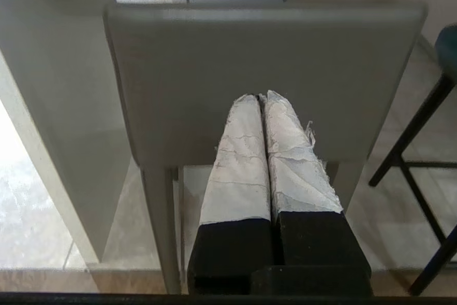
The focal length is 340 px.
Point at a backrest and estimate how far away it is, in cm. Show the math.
Pixel: (322, 52)
Edges: (118, 85), (398, 82)
Size in the image = sqrt((398 - 118)^2 + (85 - 82)^2) = 280 px
True size ≈ 34.9 cm
Distance = focal length * true size / size in the image = 340 * 34.9 / 280 = 42.4 cm
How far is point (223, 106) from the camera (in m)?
0.433
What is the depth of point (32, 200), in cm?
106.0
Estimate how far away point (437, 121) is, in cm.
141.2
